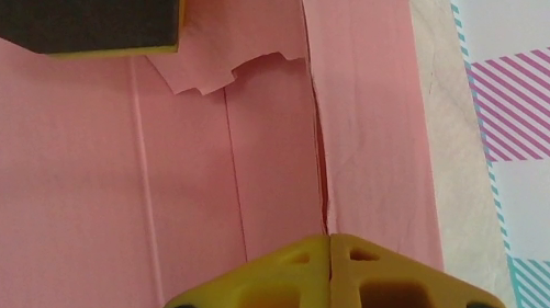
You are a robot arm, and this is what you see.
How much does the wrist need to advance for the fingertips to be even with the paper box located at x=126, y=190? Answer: About 53 millimeters along the axis.
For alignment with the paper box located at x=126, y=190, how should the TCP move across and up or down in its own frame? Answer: Move 71 millimeters to the left and 24 millimeters down.
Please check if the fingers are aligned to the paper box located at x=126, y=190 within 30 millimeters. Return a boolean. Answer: False
